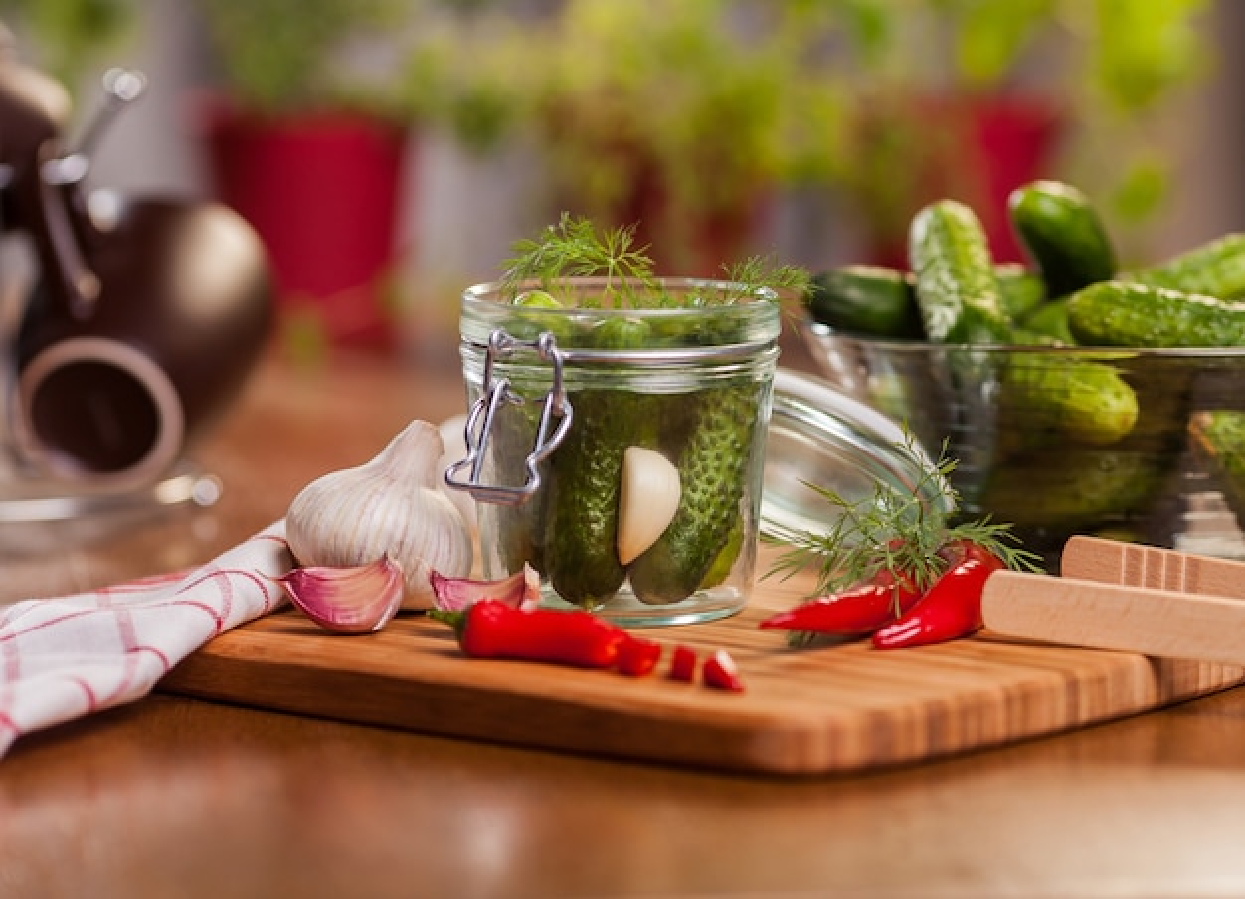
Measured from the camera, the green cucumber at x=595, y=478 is 88 centimetres away.
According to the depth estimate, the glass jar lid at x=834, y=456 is 98 centimetres from the camera.
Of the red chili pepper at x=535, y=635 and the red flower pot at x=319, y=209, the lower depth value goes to the red chili pepper.
